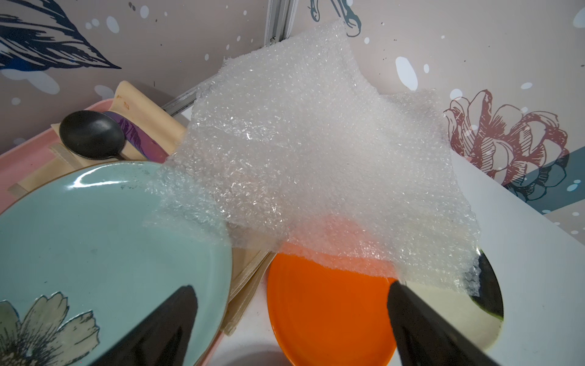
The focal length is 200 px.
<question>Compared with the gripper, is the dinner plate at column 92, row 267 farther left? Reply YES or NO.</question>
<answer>YES</answer>
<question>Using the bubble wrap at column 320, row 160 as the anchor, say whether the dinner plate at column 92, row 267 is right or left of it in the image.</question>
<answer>left</answer>
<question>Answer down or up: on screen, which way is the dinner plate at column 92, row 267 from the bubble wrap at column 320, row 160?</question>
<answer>down</answer>
